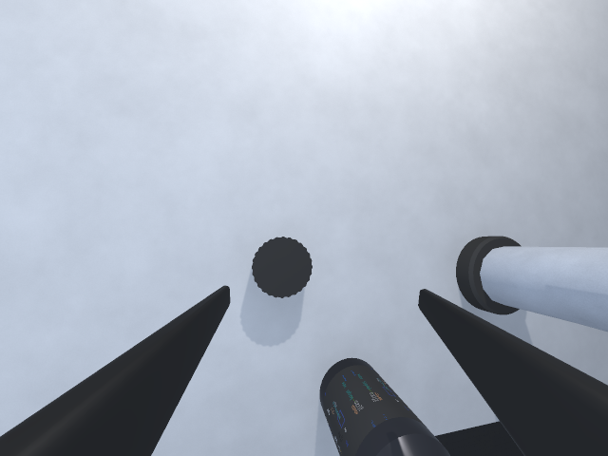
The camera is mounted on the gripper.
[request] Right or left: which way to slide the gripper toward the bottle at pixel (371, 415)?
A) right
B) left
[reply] A)
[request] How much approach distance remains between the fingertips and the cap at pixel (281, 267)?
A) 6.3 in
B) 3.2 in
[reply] B)
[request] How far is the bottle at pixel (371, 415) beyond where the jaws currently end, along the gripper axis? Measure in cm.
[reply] 1.7 cm
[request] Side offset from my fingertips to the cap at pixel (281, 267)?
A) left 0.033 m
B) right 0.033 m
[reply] A)
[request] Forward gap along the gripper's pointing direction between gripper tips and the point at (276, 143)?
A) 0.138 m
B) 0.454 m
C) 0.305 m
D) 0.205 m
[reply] A)
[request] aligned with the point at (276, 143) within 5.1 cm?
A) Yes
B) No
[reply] B)
